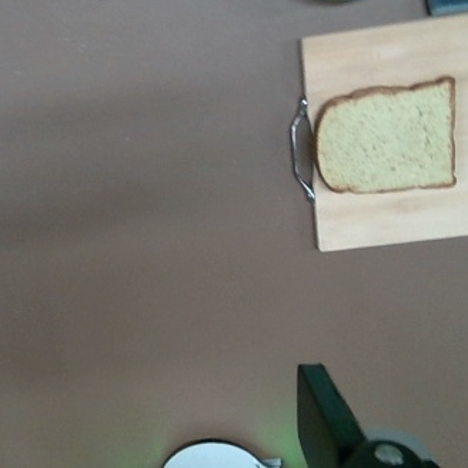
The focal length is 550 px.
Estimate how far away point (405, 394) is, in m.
0.67
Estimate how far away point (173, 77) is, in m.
0.58
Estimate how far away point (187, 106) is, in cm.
59.1
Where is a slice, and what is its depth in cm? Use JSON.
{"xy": [387, 136], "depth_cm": 56.3}
